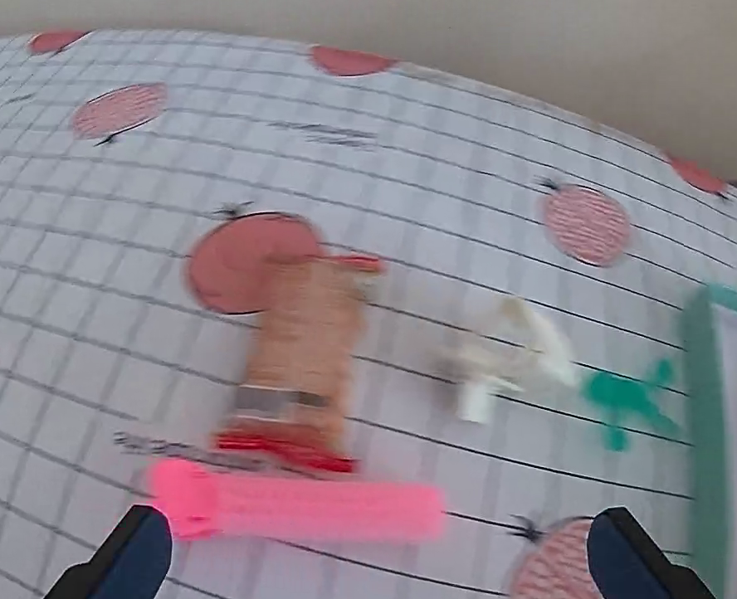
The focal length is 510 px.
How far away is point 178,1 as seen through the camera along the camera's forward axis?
1.381 ft

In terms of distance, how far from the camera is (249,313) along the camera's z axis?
23.4cm

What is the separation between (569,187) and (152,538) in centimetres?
30.8

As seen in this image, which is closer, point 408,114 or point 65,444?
point 65,444

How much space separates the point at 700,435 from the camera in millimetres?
211

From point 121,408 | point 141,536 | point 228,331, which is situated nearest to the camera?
point 141,536

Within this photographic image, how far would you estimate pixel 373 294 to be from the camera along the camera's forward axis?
247 millimetres

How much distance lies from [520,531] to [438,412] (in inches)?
2.48

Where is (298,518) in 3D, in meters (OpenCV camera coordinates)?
(-0.025, 0.075, 0.163)

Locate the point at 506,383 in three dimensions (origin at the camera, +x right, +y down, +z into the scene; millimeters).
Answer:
(60, 36, 214)

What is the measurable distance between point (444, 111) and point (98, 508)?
0.314 metres

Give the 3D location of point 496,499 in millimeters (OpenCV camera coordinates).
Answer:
(54, 83, 196)

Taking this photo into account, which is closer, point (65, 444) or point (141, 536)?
point (141, 536)

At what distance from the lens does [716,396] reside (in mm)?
207

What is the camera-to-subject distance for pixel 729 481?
6.99 inches

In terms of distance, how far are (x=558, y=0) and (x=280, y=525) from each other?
0.429m

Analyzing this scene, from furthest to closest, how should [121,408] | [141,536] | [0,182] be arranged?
1. [0,182]
2. [121,408]
3. [141,536]

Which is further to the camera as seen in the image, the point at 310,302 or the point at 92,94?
the point at 92,94

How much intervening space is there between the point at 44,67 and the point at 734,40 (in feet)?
1.947

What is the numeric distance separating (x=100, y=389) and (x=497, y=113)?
0.308 m

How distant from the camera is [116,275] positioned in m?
0.239

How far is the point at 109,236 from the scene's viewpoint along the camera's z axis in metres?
0.252

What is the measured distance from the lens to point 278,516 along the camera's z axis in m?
0.163
